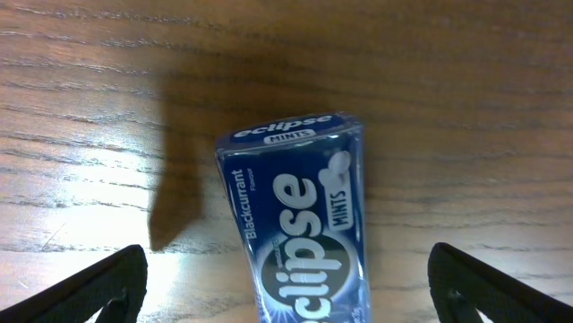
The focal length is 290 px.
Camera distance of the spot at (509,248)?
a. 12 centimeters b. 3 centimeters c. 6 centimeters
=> a
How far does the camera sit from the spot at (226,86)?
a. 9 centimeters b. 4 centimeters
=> a
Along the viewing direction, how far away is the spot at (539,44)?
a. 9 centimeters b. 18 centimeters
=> a
